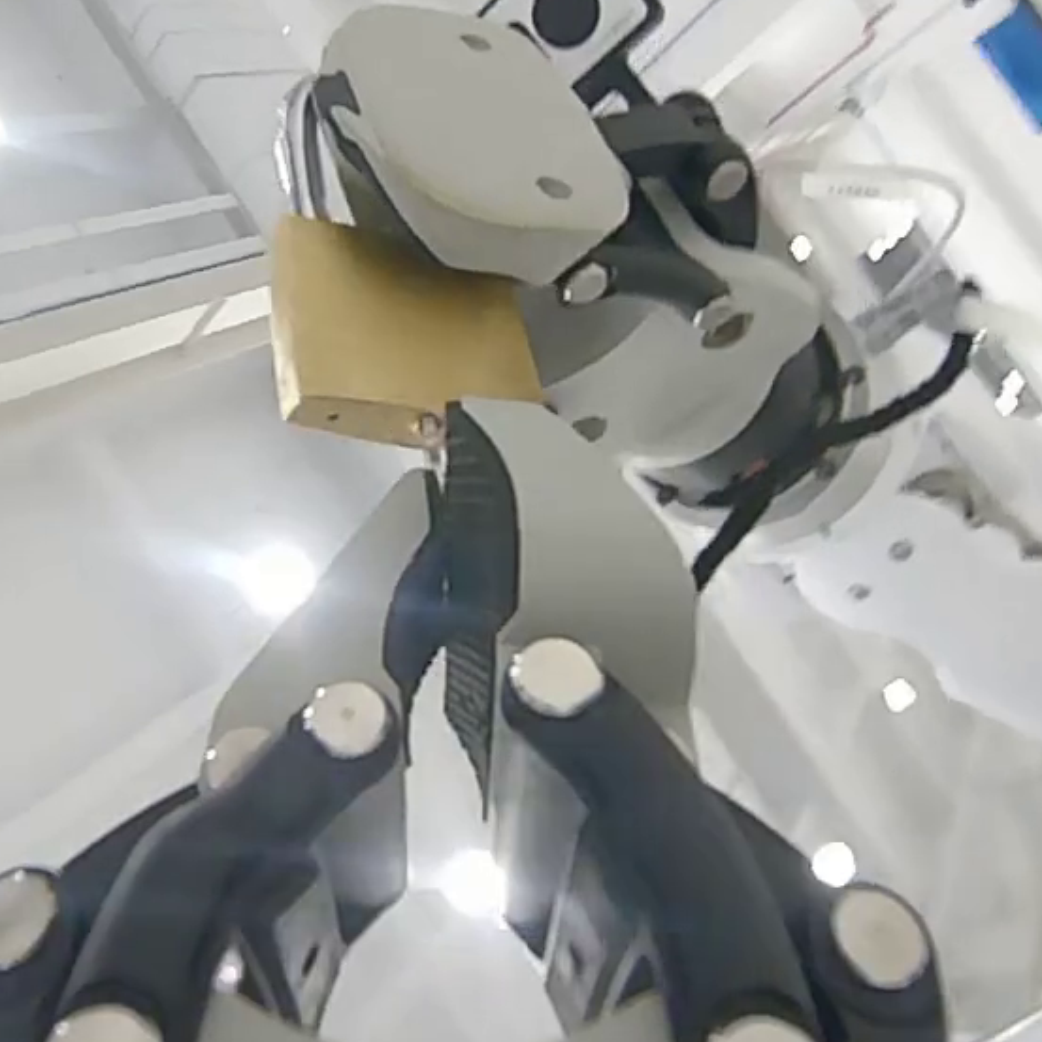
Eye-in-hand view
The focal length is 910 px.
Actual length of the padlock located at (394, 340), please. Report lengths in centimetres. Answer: close to 4.2 cm
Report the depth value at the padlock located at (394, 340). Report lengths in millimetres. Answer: Roughly 131 mm from the viewpoint.
